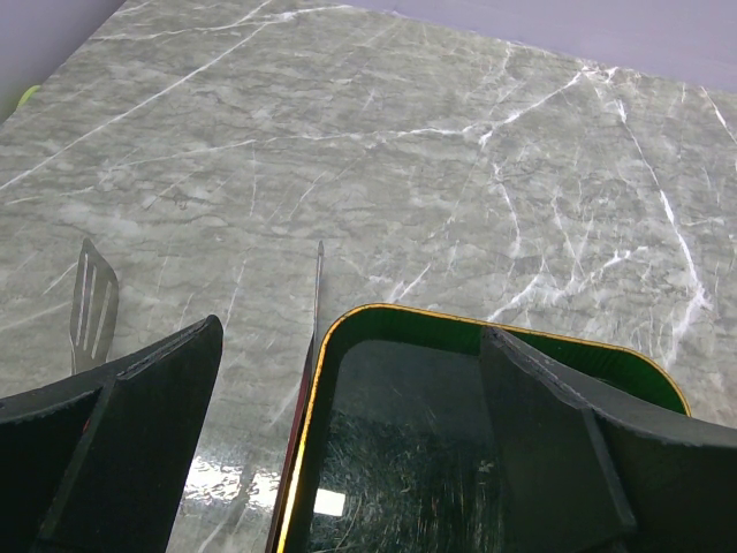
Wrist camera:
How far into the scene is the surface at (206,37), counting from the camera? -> 372 mm
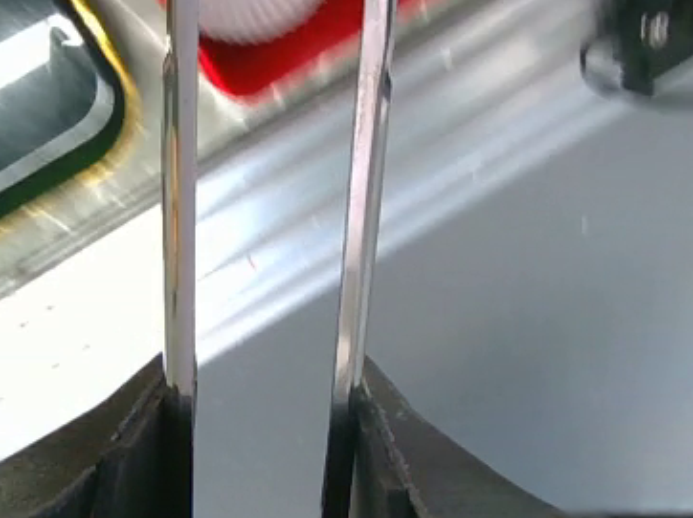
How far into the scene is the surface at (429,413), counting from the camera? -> 468 mm
